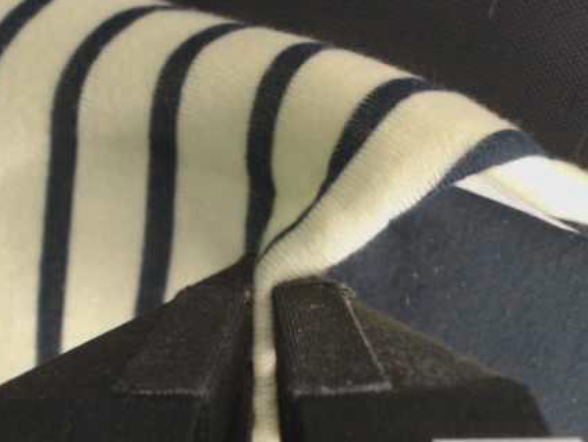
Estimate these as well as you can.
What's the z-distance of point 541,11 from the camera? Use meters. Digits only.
0.186
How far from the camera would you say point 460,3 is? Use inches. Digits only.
7.3
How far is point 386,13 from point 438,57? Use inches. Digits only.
0.6
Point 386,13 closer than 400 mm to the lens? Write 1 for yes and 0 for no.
1
